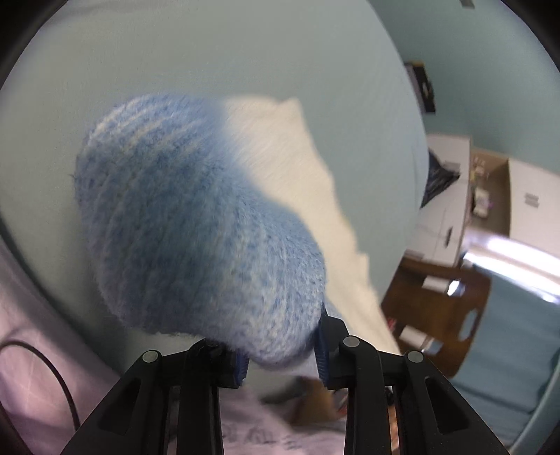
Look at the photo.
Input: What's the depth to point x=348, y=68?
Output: 11 inches.
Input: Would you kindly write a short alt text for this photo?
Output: A black gripper reaches a fuzzy blue item lying on a pale grey-green surface.
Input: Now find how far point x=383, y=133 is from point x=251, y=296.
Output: 18 inches.
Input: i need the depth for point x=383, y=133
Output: 15 inches.
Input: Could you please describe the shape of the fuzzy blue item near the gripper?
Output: Long, rounded and slightly curved
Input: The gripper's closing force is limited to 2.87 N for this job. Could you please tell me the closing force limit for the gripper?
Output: 2.87 N
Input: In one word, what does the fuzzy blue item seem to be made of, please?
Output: Fabric
